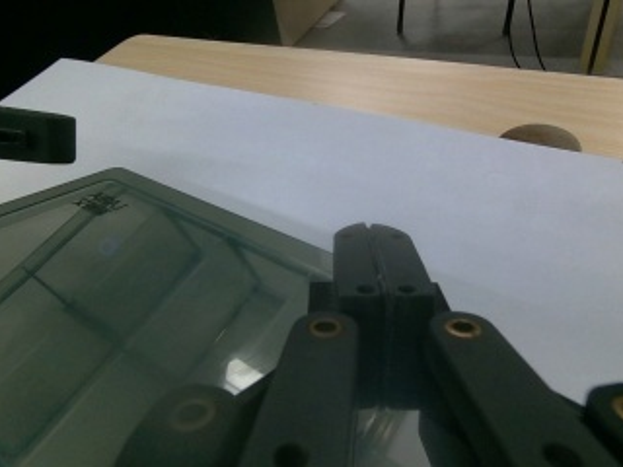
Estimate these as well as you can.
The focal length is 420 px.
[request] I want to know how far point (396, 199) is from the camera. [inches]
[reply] 9.3
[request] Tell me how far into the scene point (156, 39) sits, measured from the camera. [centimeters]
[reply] 54.5
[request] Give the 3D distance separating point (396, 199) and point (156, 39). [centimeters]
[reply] 45.5
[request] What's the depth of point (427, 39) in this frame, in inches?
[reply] 62.8
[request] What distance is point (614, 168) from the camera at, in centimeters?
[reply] 20.8
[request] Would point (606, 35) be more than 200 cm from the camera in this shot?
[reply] No
